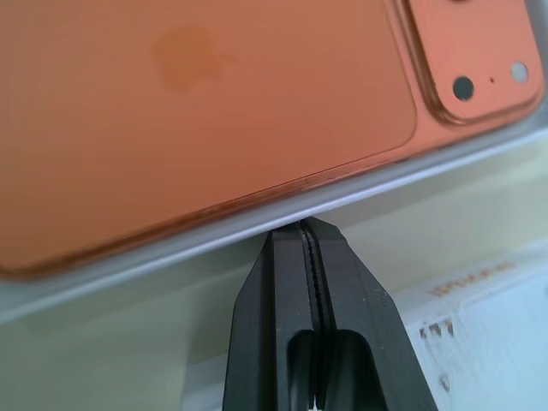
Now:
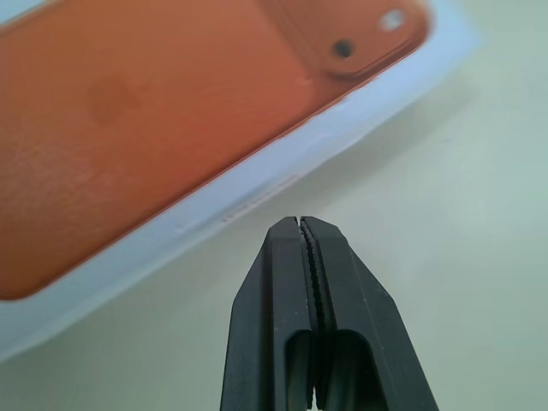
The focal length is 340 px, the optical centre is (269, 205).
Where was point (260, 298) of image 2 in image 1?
on the gripper
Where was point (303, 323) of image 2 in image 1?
on the gripper
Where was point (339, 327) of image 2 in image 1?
on the gripper
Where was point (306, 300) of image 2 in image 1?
on the gripper
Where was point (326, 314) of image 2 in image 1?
on the gripper
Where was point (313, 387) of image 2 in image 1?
on the gripper
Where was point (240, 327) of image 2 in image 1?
on the gripper
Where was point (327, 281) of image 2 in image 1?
on the gripper
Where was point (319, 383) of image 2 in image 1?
on the gripper
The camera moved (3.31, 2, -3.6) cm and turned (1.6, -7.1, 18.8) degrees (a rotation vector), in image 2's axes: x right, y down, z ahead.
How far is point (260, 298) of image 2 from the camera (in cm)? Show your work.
Same point in image 1: it moves with the camera, so can't triangulate
Depth by eye ≈ 6.7 cm
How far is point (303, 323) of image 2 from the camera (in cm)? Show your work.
Same point in image 1: it moves with the camera, so can't triangulate
Depth by eye ≈ 5.9 cm
